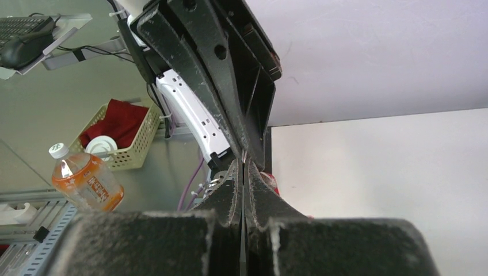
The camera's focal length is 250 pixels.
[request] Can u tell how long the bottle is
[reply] 193 mm.
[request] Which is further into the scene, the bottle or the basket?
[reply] The basket.
